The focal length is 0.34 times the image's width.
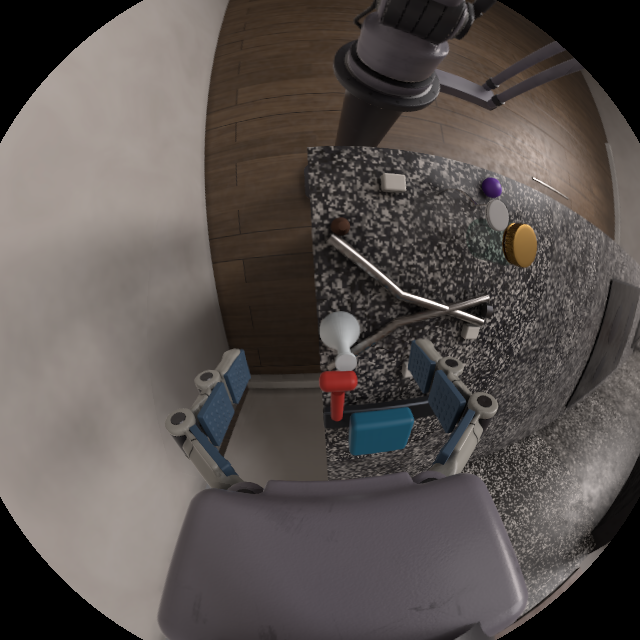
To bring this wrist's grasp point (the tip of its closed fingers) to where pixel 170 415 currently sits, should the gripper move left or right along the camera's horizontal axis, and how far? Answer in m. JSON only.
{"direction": "left", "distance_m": 0.072}

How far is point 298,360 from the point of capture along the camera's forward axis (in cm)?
139.1

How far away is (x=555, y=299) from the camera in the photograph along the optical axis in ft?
0.905

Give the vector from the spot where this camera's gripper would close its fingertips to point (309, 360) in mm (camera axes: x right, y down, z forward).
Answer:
(-73, 233, 1253)

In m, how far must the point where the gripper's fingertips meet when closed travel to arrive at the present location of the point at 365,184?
0.212

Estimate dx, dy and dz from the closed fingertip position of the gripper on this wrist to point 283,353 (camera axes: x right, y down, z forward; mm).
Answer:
(-236, 186, 1233)

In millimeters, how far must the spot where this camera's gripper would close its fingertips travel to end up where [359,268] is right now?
161

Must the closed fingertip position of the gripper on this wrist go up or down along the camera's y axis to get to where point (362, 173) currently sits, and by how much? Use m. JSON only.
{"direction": "up", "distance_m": 0.200}

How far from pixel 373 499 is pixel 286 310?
4.087 ft

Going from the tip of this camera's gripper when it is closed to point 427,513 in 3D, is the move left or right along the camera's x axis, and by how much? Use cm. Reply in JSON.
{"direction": "right", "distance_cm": 1.7}

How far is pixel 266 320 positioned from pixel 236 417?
94.4cm

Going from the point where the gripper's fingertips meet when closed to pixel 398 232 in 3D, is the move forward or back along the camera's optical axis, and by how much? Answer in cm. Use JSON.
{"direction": "forward", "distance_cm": 10.9}

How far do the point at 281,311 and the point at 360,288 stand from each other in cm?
102.6

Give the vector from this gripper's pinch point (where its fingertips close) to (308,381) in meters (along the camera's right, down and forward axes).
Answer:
(-0.078, 0.364, 1.221)

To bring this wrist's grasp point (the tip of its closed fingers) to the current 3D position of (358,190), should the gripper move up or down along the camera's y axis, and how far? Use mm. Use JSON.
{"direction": "up", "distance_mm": 179}

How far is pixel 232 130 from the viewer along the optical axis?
33.27 inches

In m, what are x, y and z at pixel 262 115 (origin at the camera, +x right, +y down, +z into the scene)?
(-0.319, -1.134, 0.818)

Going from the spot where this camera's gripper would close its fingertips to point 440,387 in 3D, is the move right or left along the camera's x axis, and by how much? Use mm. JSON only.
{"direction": "right", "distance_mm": 54}

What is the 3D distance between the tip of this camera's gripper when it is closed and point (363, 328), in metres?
0.168

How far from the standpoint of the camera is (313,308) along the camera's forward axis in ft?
4.128
